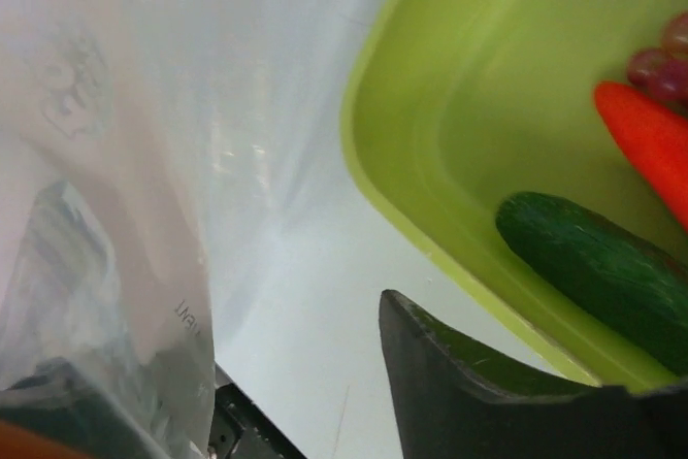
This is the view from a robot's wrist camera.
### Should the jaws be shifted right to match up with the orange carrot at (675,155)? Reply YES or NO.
YES

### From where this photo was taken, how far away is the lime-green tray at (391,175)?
Roughly 25.4 cm from the viewpoint.

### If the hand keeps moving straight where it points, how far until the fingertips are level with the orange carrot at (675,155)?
Approximately 8.3 cm.

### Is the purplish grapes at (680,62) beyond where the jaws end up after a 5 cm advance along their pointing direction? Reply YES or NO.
YES

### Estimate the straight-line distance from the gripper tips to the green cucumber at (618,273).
It's 15.7 cm.

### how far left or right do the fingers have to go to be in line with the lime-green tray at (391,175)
Looks like 5.5 cm right.

